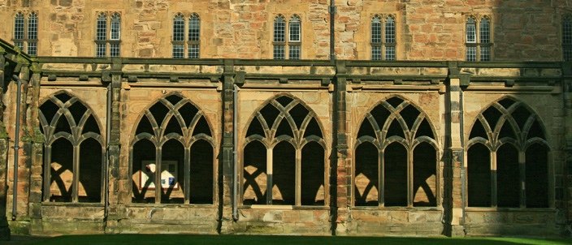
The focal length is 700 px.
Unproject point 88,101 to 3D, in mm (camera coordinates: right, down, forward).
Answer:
(-6758, -739, 23969)

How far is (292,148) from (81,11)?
1019cm

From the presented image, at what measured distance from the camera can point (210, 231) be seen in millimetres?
23484

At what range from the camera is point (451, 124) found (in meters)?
23.8

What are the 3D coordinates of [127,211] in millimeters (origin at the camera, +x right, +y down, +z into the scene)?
(-5367, 3006, 23609)

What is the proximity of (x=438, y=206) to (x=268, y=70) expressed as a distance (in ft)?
24.5

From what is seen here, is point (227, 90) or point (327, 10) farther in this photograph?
point (327, 10)

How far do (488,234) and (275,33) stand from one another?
11359 mm

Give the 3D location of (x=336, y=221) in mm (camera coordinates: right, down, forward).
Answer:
(1706, 3316, 23469)

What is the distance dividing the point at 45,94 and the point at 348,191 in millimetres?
10908

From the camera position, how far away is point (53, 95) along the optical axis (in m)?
24.0

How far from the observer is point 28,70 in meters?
23.7

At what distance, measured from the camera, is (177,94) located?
78.7ft

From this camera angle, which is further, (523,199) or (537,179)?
(537,179)

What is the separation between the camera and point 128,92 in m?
24.1

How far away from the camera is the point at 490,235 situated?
77.4 ft

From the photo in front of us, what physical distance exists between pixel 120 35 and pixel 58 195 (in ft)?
22.7

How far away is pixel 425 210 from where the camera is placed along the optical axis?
23.8 meters

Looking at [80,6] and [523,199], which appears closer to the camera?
[523,199]

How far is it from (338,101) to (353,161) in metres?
2.17

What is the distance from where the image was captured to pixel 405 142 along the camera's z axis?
944 inches
